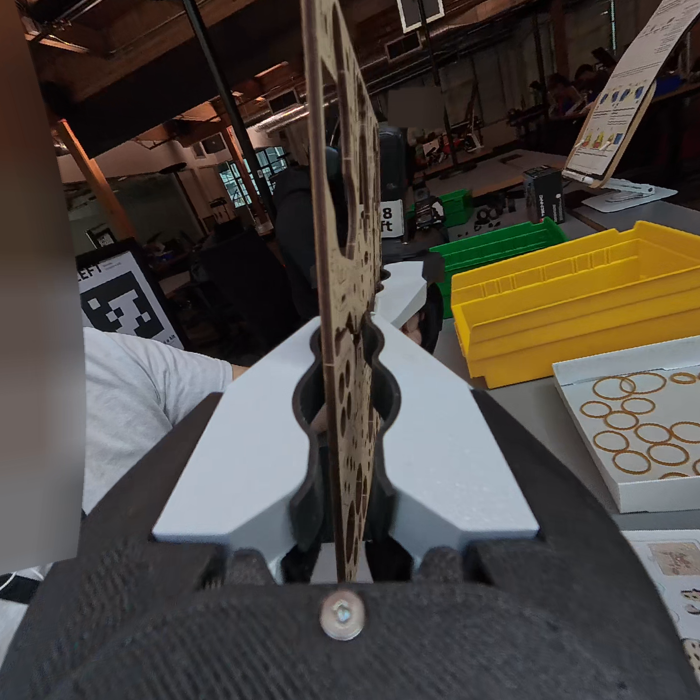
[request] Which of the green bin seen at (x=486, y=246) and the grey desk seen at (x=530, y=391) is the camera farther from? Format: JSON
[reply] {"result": "green bin"}
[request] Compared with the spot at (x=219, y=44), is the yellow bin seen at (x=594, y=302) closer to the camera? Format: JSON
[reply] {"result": true}
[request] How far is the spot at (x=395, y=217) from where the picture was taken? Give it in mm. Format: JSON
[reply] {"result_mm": 293}
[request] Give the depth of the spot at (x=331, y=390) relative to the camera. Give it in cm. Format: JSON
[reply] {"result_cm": 10.5}
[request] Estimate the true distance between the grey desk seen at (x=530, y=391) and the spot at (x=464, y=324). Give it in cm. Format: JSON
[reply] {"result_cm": 16.0}
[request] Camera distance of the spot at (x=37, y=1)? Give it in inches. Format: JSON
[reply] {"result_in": 128.9}
